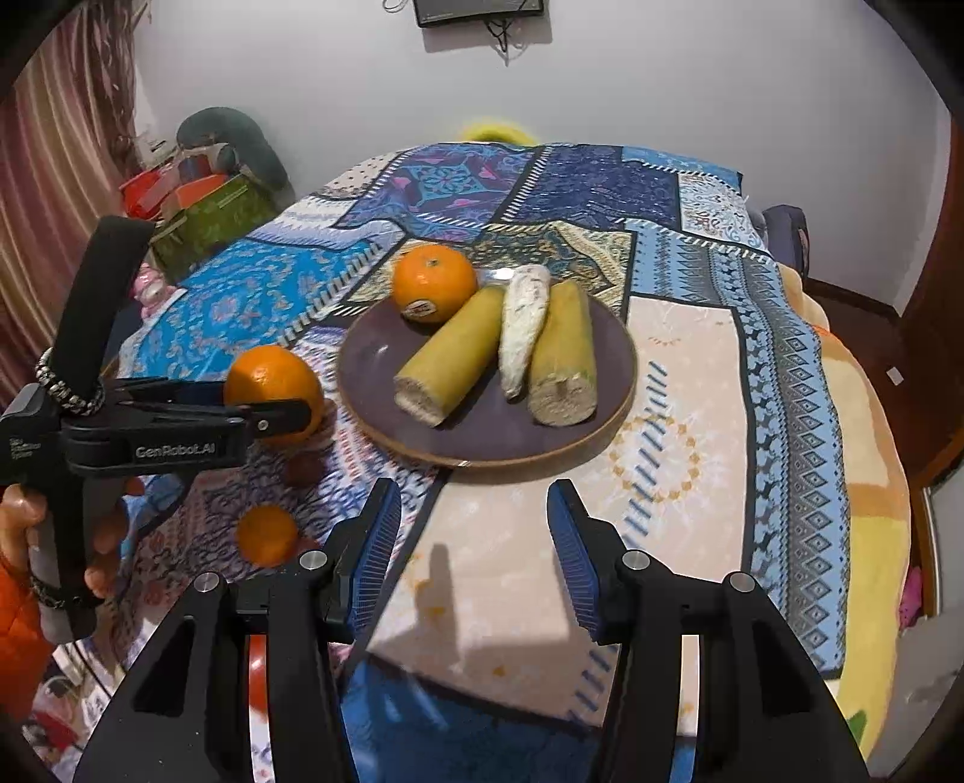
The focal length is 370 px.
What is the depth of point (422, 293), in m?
0.244
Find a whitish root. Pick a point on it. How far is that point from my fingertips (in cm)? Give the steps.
Where the fingertips would meet: at (474, 501), depth ≈ 12.9 cm
Whitish root: at (525, 326), depth ≈ 20.2 cm
Forward = object depth - fingertip depth = 20.2 - 12.9 = 7.3 cm
Right of the fingertips ≈ 2.9 cm
Down from the fingertips ≈ -7.7 cm
Distance = sqrt(forward^2 + right^2 + down^2) = sqrt(7.3^2 + 2.9^2 + (-7.7)^2) = 11.0 cm
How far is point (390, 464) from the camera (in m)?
0.204
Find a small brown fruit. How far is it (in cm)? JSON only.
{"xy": [305, 467], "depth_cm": 20.1}
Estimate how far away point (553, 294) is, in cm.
23.1
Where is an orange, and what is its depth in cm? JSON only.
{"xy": [275, 392], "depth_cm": 18.9}
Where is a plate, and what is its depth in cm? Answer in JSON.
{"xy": [482, 434], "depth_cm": 19.8}
